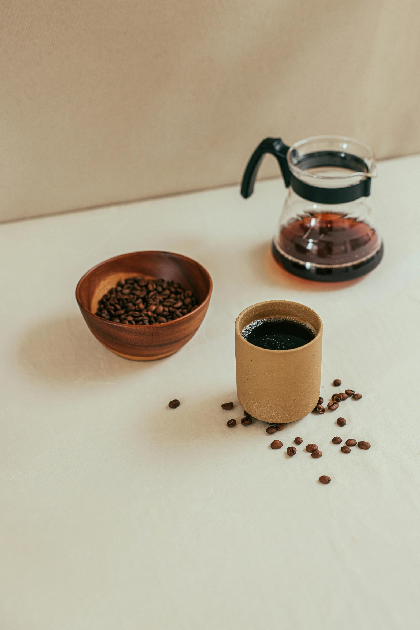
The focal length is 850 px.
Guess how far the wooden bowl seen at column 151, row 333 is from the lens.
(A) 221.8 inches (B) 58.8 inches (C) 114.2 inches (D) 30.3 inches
(D)
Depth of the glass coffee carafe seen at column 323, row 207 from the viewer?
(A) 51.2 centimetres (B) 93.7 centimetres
(B)
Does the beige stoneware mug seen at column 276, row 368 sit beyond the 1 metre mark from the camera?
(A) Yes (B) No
(B)
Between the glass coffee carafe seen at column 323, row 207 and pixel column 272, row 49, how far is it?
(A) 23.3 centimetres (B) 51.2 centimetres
(A)
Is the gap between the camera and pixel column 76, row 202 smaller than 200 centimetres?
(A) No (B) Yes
(B)
